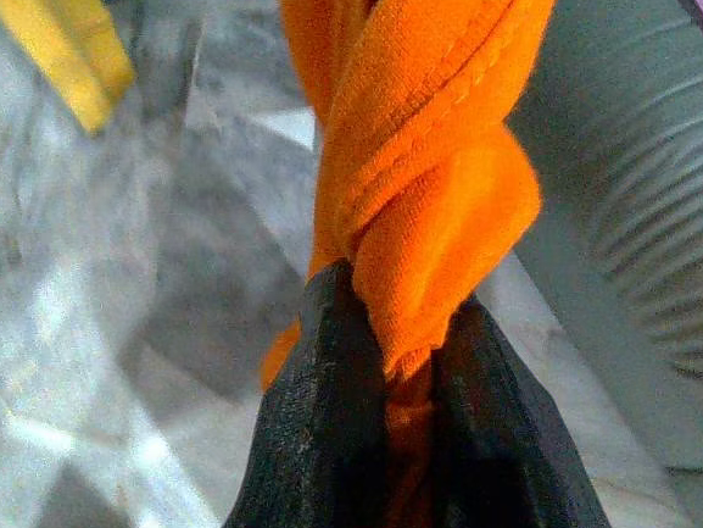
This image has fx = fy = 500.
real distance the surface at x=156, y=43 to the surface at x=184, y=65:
0.081 m.
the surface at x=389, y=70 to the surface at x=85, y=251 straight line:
0.812 m.
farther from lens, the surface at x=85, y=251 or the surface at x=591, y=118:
The surface at x=85, y=251.
